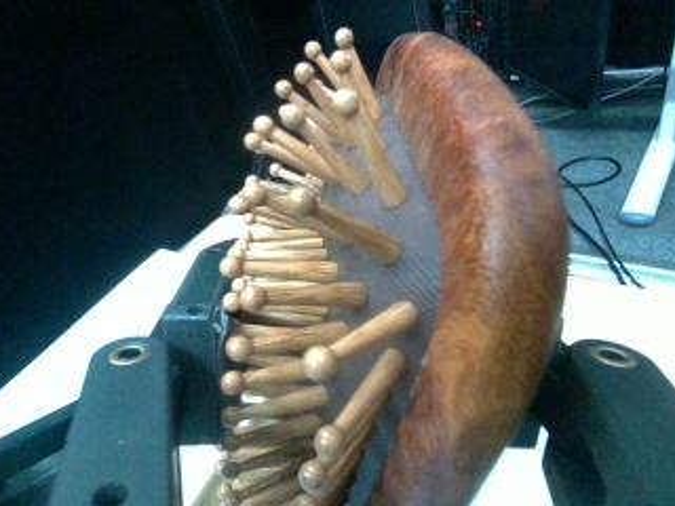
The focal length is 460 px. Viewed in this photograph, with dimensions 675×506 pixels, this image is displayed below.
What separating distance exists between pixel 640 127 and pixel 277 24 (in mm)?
1135

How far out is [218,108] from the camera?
4.250 feet

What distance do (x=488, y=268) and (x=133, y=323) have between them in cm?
40.9

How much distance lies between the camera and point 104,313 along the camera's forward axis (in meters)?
0.43

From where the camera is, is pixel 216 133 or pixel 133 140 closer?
pixel 133 140

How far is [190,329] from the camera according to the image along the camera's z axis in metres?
0.08

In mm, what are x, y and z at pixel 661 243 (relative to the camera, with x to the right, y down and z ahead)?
(739, -22, 1122)

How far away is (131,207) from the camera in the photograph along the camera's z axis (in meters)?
1.15

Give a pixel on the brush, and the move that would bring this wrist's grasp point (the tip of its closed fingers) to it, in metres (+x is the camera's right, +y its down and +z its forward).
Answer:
(469, 262), offset (0.017, -0.005, -0.057)

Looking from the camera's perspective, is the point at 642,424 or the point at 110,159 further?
the point at 110,159

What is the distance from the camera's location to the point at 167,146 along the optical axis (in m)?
1.19

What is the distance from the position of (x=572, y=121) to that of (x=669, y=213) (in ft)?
1.78

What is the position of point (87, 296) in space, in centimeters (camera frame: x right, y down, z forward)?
(-63.0, 10.9, 109.9)

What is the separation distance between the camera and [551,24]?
4.834ft

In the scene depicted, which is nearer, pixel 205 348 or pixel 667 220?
pixel 205 348

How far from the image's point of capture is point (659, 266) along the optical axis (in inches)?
42.30

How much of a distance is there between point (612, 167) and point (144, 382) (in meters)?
1.56

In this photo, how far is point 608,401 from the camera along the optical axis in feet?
0.21
